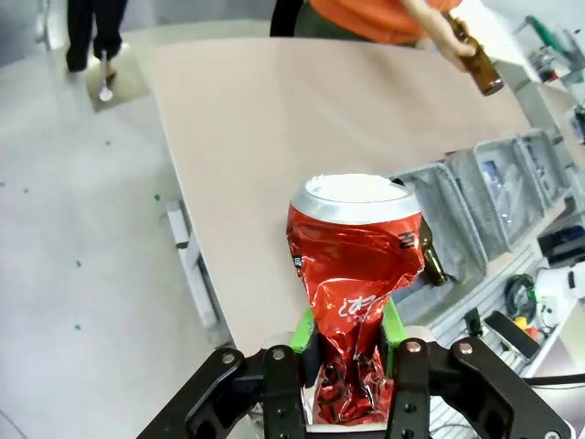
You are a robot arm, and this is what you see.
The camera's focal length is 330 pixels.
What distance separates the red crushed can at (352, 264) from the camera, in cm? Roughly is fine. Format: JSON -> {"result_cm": 12}
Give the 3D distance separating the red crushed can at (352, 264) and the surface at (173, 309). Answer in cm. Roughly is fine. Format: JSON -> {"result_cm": 120}
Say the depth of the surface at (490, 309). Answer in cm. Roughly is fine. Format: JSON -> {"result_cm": 78}
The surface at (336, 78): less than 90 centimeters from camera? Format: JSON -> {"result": true}
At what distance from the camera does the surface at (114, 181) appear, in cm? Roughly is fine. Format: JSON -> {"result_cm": 122}
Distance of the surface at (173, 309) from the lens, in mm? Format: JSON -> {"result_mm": 1176}
